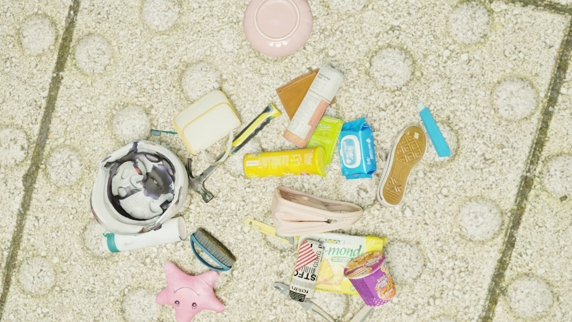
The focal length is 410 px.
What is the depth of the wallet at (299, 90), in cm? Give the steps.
Edge pixels: (317, 69), (289, 119)
Physical size parallel to the image plane ≈ 15.4 cm
Size in pixels = √((317 - 289)² + (119 - 69)²) = 57 px
Depth = focal length × physical size / size in pixels = 410 × 15.4 / 57 = 110.8 cm
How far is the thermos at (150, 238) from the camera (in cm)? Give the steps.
Edge pixels: (102, 245), (186, 227)
Physical size parallel to the image plane ≈ 23.6 cm
Size in pixels = √((186 - 102)² + (245 - 227)²) = 86 px
Depth = focal length × physical size / size in pixels = 410 × 23.6 / 86 = 112.5 cm
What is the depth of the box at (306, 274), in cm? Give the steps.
Edge pixels: (313, 240), (298, 301)
Physical size parallel to the image plane ≈ 16.0 cm
Size in pixels = √((313 - 298)² + (301 - 240)²) = 63 px
Depth = focal length × physical size / size in pixels = 410 × 16.0 / 63 = 104.1 cm
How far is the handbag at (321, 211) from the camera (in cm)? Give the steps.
Edge pixels: (273, 196), (360, 217)
Physical size parallel to the image plane ≈ 22.8 cm
Size in pixels = √((360 - 273)² + (217 - 196)²) = 89 px
Depth = focal length × physical size / size in pixels = 410 × 22.8 / 89 = 105.0 cm
